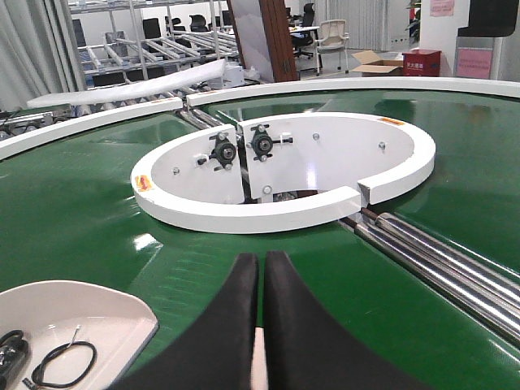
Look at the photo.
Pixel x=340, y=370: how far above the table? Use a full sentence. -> Measured up from the table, pixel x=340, y=370 is at 27 centimetres.
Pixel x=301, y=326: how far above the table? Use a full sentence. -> Relative to the table, the height of pixel x=301, y=326 is 27 centimetres.
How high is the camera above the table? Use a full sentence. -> The camera is 33 centimetres above the table.
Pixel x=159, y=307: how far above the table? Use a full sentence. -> Measured up from the table, pixel x=159, y=307 is at 0 centimetres.
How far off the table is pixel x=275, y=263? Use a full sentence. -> Pixel x=275, y=263 is 26 centimetres above the table.
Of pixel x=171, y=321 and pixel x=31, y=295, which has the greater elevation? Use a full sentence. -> The one that's higher is pixel x=31, y=295.
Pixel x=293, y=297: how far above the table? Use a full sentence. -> Relative to the table, the height of pixel x=293, y=297 is 26 centimetres.
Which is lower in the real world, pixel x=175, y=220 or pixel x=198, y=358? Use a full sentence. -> Of pixel x=175, y=220 and pixel x=198, y=358, pixel x=175, y=220 is lower.
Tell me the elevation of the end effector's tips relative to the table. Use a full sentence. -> The fingertips are 25 centimetres off the table.
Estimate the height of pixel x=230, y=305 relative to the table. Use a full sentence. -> Pixel x=230, y=305 is 26 centimetres above the table.
